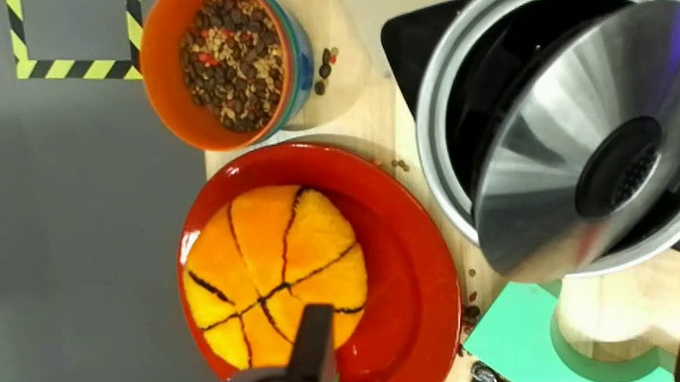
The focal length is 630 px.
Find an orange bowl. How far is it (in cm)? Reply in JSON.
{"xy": [168, 63], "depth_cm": 47.6}
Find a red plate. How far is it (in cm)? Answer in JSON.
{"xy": [409, 295], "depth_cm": 50.6}
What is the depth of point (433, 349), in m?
0.501
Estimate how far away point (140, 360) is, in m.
1.921
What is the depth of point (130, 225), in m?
1.794
